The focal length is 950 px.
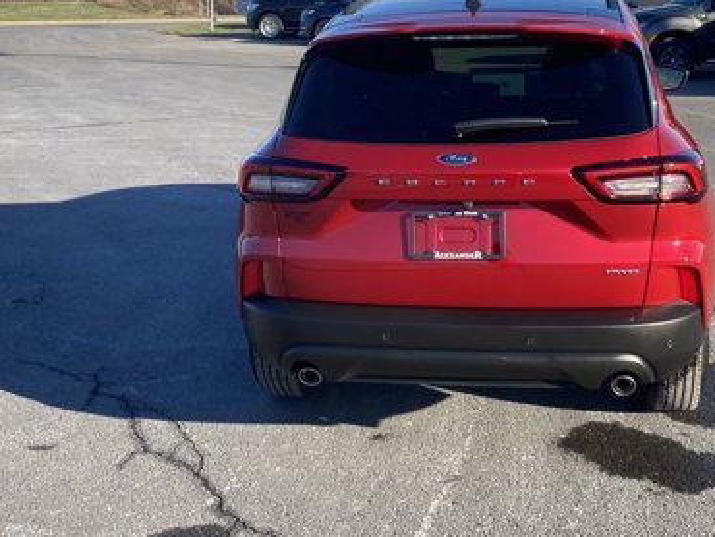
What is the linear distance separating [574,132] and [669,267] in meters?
0.58

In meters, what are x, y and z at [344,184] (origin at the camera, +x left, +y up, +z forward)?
(0.04, 0.30, 3.35)

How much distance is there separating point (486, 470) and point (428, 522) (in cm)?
42

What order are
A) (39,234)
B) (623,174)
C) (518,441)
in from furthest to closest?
(39,234)
(518,441)
(623,174)

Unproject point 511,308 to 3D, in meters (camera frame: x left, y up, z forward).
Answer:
(-0.54, -0.14, 3.33)

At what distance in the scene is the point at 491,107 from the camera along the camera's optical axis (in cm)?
337

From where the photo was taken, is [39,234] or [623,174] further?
[39,234]

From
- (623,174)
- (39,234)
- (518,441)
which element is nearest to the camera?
(623,174)

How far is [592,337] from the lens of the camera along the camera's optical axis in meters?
3.28

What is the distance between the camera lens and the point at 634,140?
3.26 m

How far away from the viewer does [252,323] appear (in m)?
3.59

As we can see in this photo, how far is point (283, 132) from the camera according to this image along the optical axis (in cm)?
359

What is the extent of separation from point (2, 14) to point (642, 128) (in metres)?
62.1

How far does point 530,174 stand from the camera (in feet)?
10.5

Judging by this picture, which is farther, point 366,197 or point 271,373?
point 271,373

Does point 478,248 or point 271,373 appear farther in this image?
point 271,373

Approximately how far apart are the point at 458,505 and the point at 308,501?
0.54m

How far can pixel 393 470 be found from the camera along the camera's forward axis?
3.67 meters

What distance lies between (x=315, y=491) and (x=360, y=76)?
1.54m

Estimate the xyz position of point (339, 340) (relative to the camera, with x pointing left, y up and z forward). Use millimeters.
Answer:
(65, -260, 3460)

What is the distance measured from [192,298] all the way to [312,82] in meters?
2.36

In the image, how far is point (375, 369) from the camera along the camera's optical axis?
138 inches

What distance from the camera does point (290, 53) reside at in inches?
957
